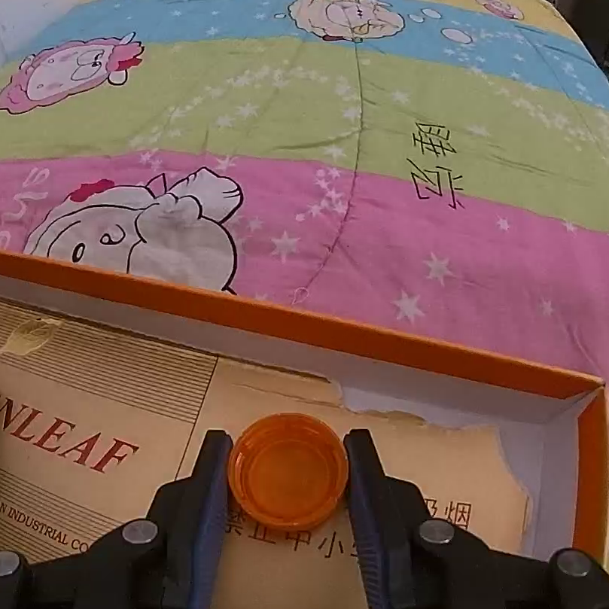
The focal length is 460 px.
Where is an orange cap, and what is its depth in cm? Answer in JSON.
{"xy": [288, 469], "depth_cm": 11.9}
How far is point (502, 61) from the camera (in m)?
0.259
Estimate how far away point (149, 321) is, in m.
0.141
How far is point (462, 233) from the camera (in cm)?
17.5
